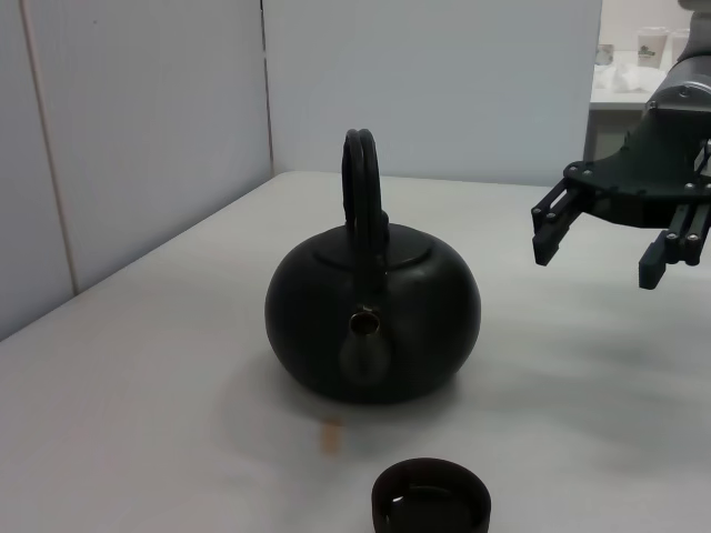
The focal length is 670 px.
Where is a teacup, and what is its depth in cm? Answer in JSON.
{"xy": [431, 498], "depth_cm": 32.3}
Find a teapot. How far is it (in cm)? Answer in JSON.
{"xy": [374, 324], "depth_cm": 36.2}
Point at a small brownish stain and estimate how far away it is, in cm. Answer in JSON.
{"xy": [329, 436], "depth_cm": 38.2}
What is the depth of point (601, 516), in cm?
32.1
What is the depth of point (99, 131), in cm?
58.2
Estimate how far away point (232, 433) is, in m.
0.388
